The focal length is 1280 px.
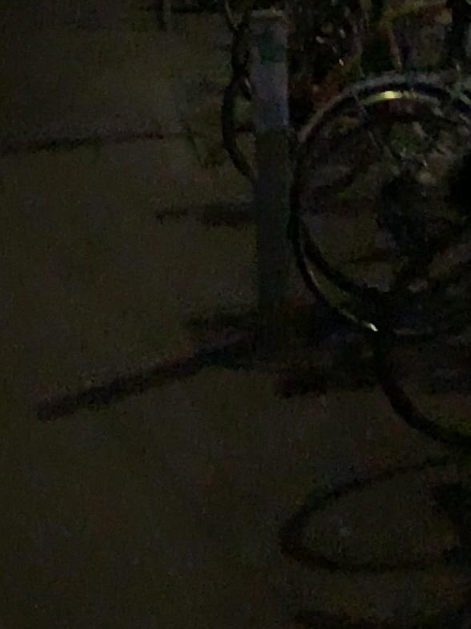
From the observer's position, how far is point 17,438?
3.14 meters

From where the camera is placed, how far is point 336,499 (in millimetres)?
2873

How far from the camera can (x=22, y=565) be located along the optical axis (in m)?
2.61

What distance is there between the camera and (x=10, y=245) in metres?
4.53

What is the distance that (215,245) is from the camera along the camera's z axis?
456 cm
